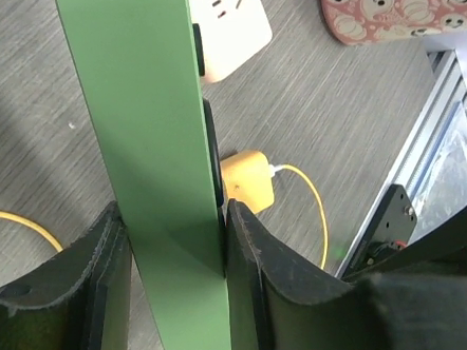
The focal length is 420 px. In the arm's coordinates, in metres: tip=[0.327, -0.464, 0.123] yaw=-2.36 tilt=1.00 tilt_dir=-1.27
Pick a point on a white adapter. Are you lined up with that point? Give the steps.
White adapter: pixel (228, 7)
Where the gripper would land, going straight down: (70, 184)
Gap right in the image ≈ 0.063 m
Gap up in the image ≈ 0.095 m
Image right, in the arm's axes = (cos(yaw), sin(yaw)) = (cos(-2.36), sin(-2.36)) = (-0.710, -0.704)
Image up, in the arm's axes = (-sin(yaw), cos(yaw)) = (0.704, -0.710)
Move = gap right × image right + gap up × image up = 0.063 × (-0.710, -0.704) + 0.095 × (0.704, -0.710) = (0.022, -0.112) m
Target = tip + move = (0.327, -0.464) + (0.022, -0.112) = (0.349, -0.576) m
Length of the move = √(0.022² + (-0.112)²) = 0.114 m
Lined up (within 0.02 m)? 0.114 ≥ 0.02, so no
